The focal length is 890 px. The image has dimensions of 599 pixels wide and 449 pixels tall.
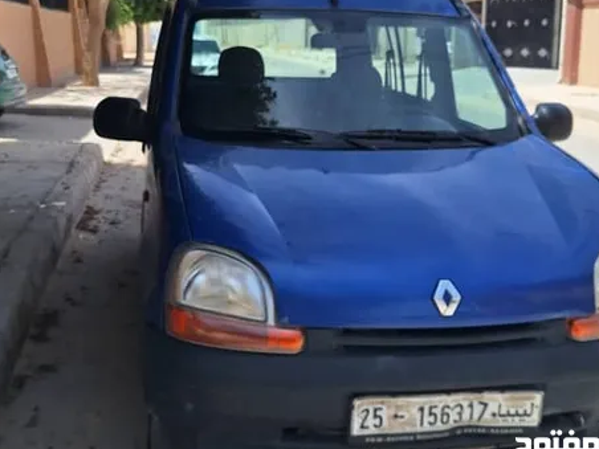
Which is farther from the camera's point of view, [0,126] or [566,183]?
[0,126]

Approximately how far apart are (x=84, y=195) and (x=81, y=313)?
3373 millimetres

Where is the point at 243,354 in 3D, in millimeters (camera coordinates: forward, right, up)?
(2796, -175, -404)

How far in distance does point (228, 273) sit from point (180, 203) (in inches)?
16.3

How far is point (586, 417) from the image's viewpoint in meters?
3.01

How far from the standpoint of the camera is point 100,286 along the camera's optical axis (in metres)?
5.85

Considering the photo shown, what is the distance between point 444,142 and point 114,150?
9.25m

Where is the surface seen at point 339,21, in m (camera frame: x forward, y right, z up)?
(4.28, 0.19, 0.98)

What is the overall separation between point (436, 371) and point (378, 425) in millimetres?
251

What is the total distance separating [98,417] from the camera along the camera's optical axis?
12.9 feet

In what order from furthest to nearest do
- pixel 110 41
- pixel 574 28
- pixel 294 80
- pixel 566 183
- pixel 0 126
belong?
pixel 110 41
pixel 574 28
pixel 0 126
pixel 294 80
pixel 566 183

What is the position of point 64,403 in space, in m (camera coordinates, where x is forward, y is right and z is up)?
(4.09, -1.07, -0.81)

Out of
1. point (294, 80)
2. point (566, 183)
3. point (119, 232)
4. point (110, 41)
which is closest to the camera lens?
point (566, 183)

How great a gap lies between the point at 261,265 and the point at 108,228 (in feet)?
16.4

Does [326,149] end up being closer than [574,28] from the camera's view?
Yes

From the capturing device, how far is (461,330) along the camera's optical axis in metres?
2.81

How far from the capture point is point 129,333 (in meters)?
4.98

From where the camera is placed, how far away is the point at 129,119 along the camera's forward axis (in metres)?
4.06

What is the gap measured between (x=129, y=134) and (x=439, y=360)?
195 centimetres

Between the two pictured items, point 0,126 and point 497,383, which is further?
point 0,126

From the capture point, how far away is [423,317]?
2.77 metres

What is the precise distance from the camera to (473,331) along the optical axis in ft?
9.26

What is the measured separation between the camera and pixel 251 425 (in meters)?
2.80
